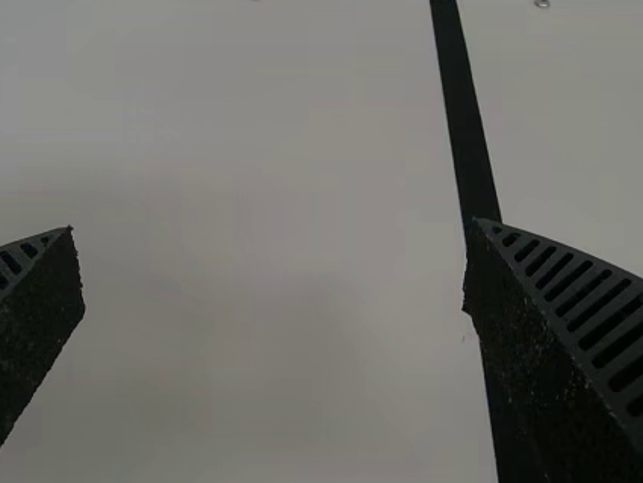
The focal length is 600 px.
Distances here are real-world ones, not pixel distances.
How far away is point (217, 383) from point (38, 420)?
0.09 meters

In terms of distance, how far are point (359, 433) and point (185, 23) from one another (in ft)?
1.25

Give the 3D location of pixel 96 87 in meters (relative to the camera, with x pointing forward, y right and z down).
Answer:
(0.452, -0.173, -0.118)

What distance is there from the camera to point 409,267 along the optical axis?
351mm

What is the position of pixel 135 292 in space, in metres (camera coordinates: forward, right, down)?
(0.335, -0.106, 0.029)

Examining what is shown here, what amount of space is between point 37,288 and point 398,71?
0.41 metres

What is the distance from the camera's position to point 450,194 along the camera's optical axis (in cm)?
38.8

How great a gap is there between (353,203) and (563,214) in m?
0.13

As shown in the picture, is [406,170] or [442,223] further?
[406,170]

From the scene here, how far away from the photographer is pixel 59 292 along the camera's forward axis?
0.11 metres

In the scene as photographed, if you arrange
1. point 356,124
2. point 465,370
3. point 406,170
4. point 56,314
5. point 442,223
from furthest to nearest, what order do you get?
point 356,124 > point 406,170 > point 442,223 > point 465,370 > point 56,314

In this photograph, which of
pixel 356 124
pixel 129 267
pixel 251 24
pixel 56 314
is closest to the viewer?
pixel 56 314

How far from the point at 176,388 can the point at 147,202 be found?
13.3 centimetres

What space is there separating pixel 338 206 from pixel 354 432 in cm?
14.7

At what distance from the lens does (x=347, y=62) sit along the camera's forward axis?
1.557ft

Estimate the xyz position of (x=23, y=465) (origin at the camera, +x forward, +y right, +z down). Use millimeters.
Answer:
(273, -140, 105)

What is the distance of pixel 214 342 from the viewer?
0.32m

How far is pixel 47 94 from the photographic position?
0.45 m

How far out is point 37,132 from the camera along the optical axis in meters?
0.42

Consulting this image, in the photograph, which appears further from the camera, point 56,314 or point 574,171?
point 574,171

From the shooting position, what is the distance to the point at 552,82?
0.46 metres

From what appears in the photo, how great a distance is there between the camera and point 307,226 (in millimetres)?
369

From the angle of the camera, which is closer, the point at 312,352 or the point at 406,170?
the point at 312,352
